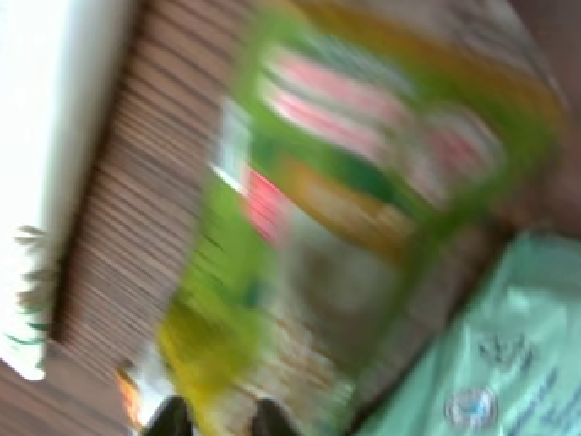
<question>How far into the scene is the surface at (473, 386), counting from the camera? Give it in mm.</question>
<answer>Roughly 130 millimeters</answer>
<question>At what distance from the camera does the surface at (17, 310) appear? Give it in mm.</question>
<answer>Roughly 159 millimeters</answer>
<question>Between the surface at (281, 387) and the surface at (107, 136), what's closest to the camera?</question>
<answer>The surface at (281, 387)</answer>
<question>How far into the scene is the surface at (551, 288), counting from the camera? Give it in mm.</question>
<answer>Roughly 122 millimeters</answer>
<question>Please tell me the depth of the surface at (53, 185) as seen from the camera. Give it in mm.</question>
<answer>Roughly 138 millimeters</answer>
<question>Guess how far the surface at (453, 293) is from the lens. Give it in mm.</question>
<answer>Roughly 148 millimeters</answer>
